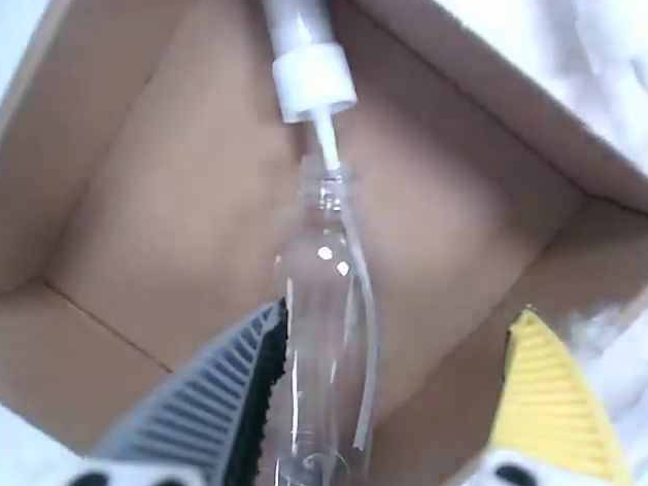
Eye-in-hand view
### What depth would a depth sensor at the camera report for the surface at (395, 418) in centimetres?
18.5 cm

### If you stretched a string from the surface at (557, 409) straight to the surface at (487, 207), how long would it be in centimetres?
9.3 cm

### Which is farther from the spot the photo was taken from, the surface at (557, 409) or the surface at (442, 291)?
the surface at (442, 291)

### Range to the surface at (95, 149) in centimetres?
17.2 cm

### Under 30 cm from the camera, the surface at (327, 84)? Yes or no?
yes

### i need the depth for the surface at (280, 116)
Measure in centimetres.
17.0 cm

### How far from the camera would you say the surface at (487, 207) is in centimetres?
16.7 cm

